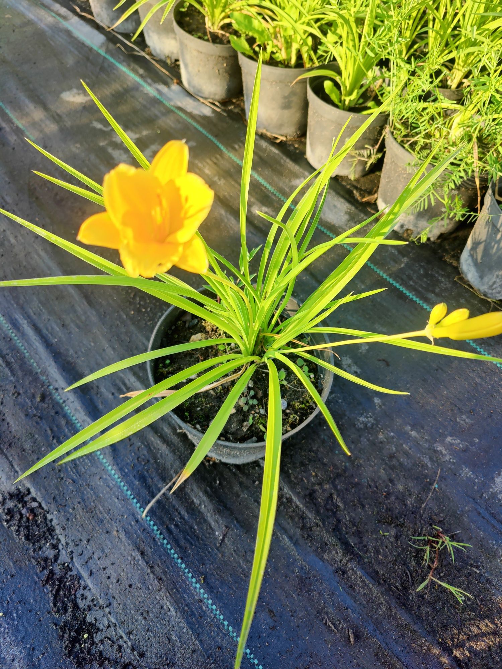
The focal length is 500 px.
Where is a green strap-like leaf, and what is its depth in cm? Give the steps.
Pixel: (249, 166)
Opposite edges: (247, 278), (261, 53)
Span in the image = √((261 - 247)² + (278 - 53)²) = 225 px
True span ≈ 21.6 cm
Depth = focal length × true span / span in the image = 500 × 21.6 / 225 = 48.0 cm
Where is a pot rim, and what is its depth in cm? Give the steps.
Pixel: (221, 441)
Opposite edges: (146, 362), (310, 420)
Span in the image = √((310 - 146)² + (420 - 362)²) = 174 px
True span ≈ 18.4 cm
Depth = focal length × true span / span in the image = 500 × 18.4 / 174 = 52.9 cm
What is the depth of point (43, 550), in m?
0.570
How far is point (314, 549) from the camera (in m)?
0.569
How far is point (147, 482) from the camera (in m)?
0.607
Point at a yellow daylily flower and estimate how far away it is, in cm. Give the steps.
Pixel: (153, 215)
Opposite edges: (122, 263), (186, 146)
Span in the image = √((186 - 122)² + (263 - 146)²) = 133 px
True span ≈ 8.0 cm
Depth = focal length × true span / span in the image = 500 × 8.0 / 133 = 30.1 cm
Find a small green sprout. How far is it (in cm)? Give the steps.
Pixel: (433, 558)
Opposite edges: (432, 525), (460, 603)
Span in the image = √((460 - 432)² + (603 - 525)²) = 83 px
True span ≈ 9.5 cm
Depth = focal length × true span / span in the image = 500 × 9.5 / 83 = 57.2 cm
